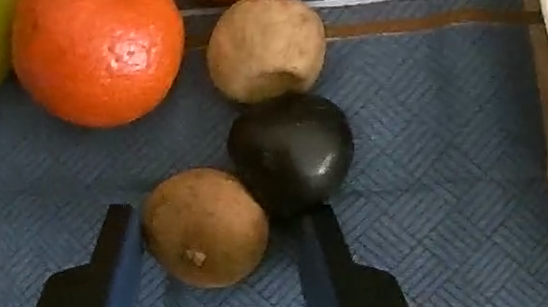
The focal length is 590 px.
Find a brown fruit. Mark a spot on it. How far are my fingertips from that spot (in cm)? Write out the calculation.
Where the fingertips would meet: at (219, 233), depth ≈ 12.9 cm
Brown fruit: at (203, 227), depth ≈ 11.3 cm
Forward = object depth − fingertip depth = 11.3 − 12.9 = -1.6 cm
Right of the fingertips ≈ -0.3 cm
Down from the fingertips ≈ -0.6 cm
Distance = √(forward² + right² + down²) = √((-1.6)² + (-0.3)² + (-0.6)²) = 1.7 cm
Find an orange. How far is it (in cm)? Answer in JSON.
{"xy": [97, 33], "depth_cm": 11.4}
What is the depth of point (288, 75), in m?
0.118
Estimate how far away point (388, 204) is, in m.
0.122
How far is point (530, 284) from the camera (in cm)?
11.2
